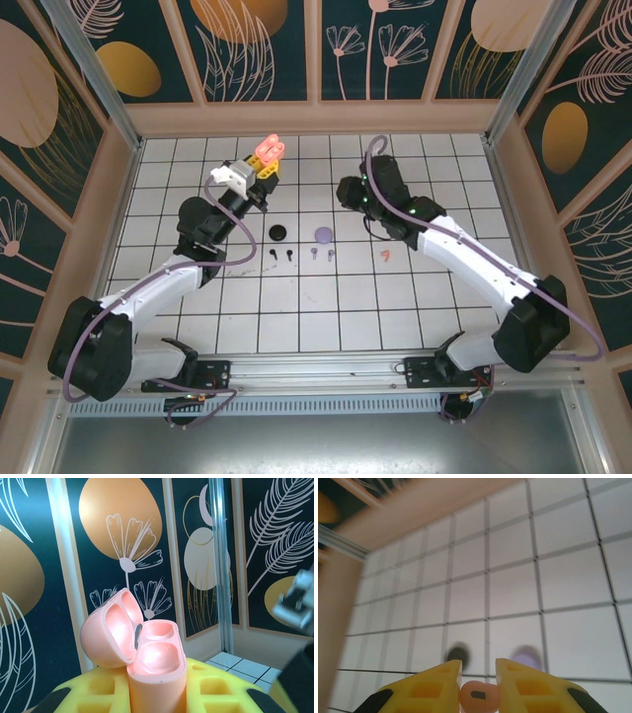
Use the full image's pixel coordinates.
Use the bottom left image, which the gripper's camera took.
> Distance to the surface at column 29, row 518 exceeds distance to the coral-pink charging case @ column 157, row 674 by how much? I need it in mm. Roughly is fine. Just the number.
351
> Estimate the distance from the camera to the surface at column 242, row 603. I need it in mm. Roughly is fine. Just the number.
804
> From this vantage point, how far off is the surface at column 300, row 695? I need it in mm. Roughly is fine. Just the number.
168
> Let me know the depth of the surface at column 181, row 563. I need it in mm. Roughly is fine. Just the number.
706
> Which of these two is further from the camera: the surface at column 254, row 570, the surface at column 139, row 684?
surface at column 254, row 570
